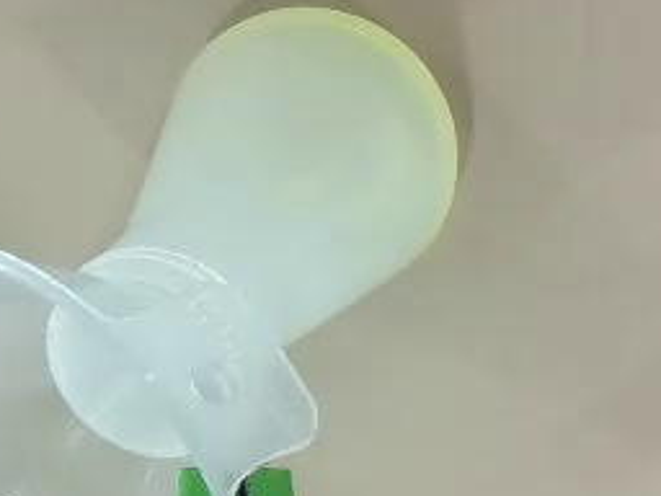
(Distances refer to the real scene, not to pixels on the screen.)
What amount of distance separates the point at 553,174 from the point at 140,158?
157 millimetres

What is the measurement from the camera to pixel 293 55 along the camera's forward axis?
0.966 feet

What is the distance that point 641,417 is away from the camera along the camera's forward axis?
1.168 feet

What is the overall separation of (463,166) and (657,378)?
11.3 centimetres

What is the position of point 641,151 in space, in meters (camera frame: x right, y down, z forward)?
(0.110, -0.034, 0.318)

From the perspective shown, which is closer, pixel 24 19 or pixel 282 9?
pixel 282 9

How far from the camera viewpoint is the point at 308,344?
37.5 centimetres

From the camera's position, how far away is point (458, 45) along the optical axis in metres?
0.32

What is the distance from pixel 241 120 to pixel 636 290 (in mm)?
163

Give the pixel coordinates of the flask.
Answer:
[285, 197]

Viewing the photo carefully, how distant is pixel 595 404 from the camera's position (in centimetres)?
35.8

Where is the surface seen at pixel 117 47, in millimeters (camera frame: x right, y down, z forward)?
(-80, -76, 344)

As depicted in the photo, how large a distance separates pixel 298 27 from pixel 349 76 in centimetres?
2.7

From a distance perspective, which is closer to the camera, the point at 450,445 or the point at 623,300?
the point at 623,300

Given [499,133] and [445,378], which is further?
[445,378]

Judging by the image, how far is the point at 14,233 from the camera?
1.266 ft

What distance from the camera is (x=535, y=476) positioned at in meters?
0.38

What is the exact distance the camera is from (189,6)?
332mm
